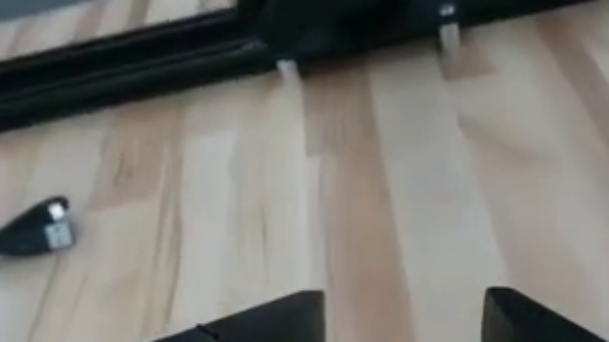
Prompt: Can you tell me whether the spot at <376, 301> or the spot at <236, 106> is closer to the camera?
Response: The spot at <376, 301>.

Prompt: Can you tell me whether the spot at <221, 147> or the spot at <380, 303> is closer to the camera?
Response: The spot at <380, 303>.

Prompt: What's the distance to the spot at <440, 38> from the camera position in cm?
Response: 42.9 centimeters.

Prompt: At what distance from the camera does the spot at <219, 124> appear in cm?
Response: 43.1 centimeters.

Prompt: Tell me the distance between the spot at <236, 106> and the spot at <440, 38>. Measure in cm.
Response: 13.9 centimeters.

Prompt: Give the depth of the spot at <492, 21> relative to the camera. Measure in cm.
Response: 44.2 centimeters.

